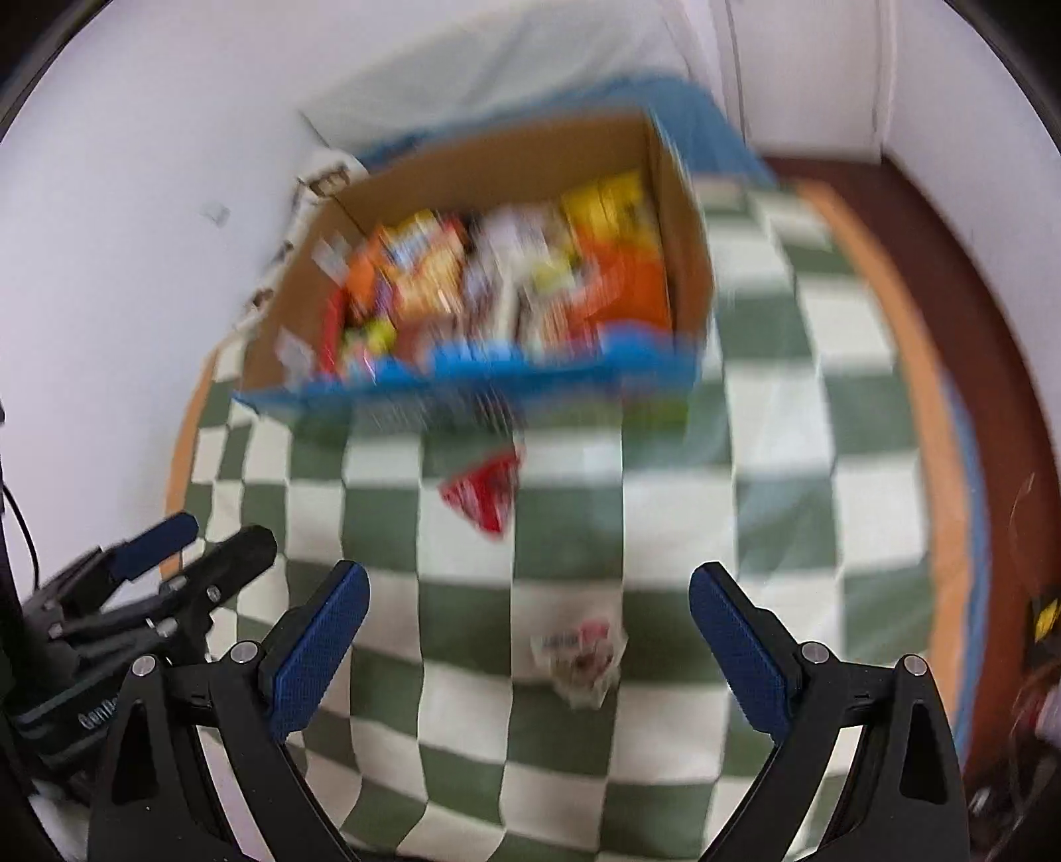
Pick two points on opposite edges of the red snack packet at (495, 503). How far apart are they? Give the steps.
True size: about 5.1 cm
Edge pixels: (474, 466), (507, 525)
Size in the image = sqrt((507 - 474)^2 + (525 - 466)^2) = 68 px
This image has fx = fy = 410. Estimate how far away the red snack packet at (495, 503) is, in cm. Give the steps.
Depth = focal length * true size / size in the image = 410 * 5.1 / 68 = 30.8 cm
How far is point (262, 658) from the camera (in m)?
0.065
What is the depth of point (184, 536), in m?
0.159
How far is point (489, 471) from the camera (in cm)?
30.3
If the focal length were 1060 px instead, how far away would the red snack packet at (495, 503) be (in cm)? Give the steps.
Depth = focal length * true size / size in the image = 1060 * 5.1 / 68 = 79.5 cm
